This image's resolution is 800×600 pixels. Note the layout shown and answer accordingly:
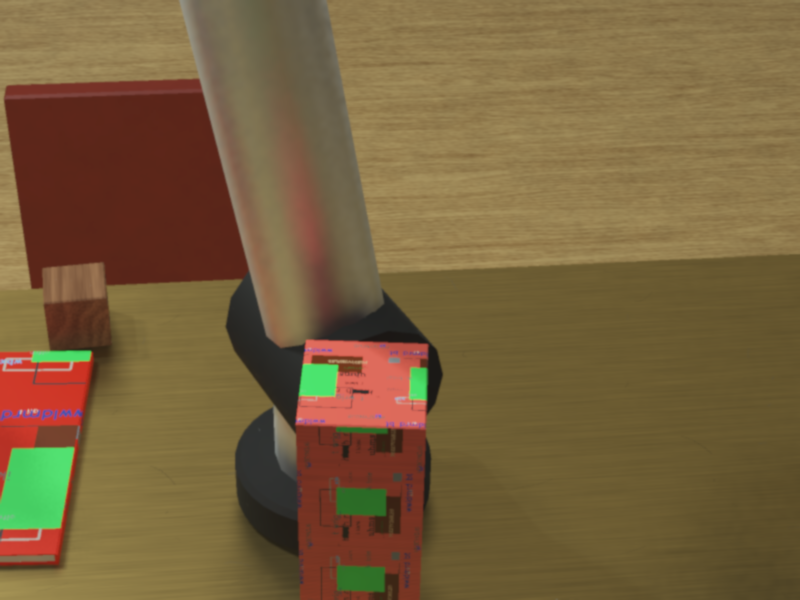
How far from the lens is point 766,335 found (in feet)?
4.103

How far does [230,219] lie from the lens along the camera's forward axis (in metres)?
2.533

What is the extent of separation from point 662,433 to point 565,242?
176.6cm

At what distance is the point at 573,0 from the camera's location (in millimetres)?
3694

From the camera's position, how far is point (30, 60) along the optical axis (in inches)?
134.49

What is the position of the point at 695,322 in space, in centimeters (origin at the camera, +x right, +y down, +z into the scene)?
(23.2, 1.8, 126.2)

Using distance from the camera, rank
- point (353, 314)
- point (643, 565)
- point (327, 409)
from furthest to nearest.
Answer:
point (643, 565) → point (353, 314) → point (327, 409)

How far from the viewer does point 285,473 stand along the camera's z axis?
1064 millimetres

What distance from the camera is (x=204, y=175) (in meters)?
2.480

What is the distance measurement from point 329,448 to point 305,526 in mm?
60

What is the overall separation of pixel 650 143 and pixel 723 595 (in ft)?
7.333

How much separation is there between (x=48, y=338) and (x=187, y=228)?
4.378ft

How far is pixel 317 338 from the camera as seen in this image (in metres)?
0.972

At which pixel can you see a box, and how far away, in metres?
[361, 469], 0.870 metres

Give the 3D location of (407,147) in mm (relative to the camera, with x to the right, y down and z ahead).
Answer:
(15, -299, 3161)

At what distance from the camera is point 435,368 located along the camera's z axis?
39.61 inches

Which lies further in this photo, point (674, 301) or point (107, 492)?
point (674, 301)

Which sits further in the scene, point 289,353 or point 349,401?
point 289,353
